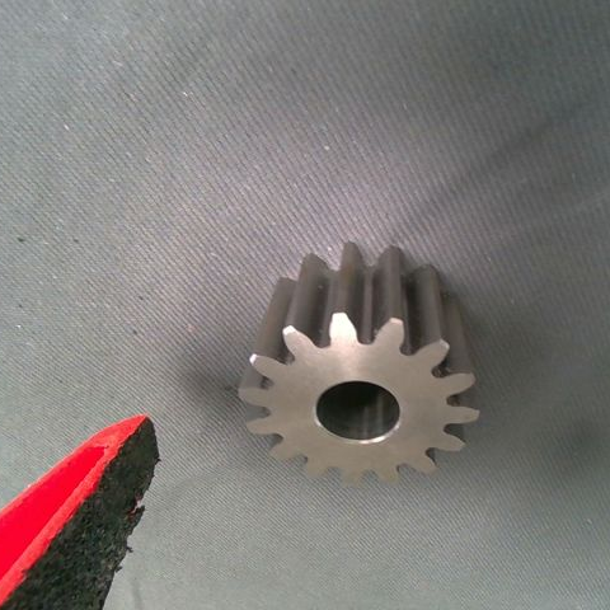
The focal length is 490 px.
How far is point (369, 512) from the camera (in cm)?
14.1
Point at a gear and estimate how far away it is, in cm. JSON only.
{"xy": [357, 371], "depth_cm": 7.9}
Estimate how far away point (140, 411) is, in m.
0.12
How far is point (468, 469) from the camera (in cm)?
12.8
